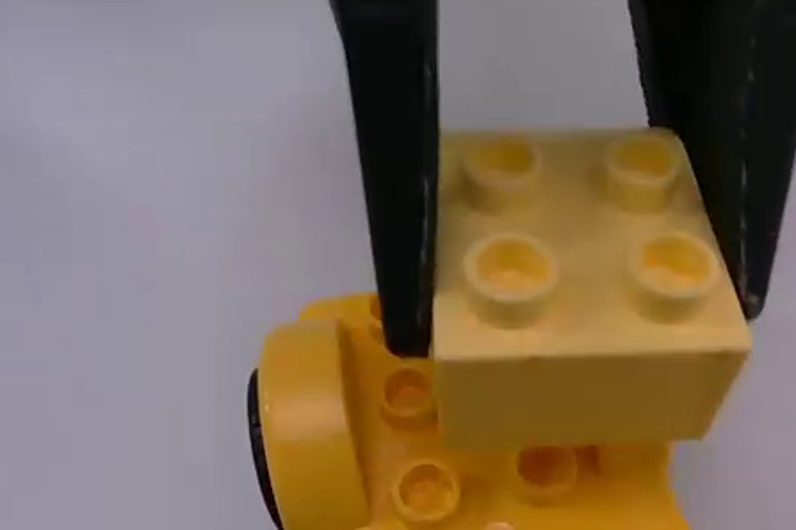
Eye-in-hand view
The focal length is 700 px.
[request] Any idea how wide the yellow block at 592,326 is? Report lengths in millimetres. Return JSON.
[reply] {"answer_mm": 32}
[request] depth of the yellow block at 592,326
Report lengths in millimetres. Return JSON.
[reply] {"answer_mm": 73}
